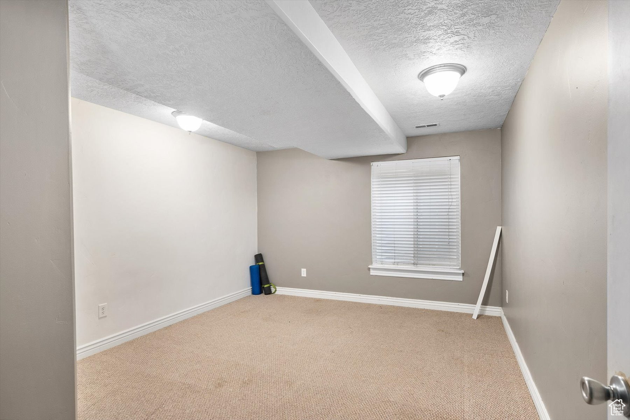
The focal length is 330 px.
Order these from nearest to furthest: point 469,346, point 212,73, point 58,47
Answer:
1. point 58,47
2. point 212,73
3. point 469,346

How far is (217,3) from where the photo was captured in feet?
4.44

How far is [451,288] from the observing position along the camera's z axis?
4320mm

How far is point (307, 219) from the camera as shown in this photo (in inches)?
204

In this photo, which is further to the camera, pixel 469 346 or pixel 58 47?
pixel 469 346

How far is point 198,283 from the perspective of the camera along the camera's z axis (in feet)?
14.3

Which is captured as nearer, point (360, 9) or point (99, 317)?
point (360, 9)

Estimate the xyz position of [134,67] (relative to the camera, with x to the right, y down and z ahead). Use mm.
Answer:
(-1045, -826, 1912)

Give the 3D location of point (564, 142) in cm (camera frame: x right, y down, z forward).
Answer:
(121, -33, 160)

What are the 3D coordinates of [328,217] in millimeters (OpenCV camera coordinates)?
(206, 112, 5051)

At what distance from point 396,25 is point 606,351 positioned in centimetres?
178

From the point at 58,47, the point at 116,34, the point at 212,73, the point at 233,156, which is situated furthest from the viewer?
the point at 233,156

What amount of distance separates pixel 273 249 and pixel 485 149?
340cm

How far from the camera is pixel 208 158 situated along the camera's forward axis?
4559mm

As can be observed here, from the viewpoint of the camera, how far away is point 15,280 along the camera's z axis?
1082 mm

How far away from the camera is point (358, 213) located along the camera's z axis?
486cm

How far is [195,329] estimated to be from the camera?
3.74 metres

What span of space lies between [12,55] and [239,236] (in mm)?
4138

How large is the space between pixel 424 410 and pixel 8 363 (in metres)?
2.17

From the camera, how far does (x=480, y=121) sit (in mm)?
3781

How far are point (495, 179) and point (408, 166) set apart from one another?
1.07 m

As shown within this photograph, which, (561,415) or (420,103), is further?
(420,103)

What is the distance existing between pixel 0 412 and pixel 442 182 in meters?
4.40
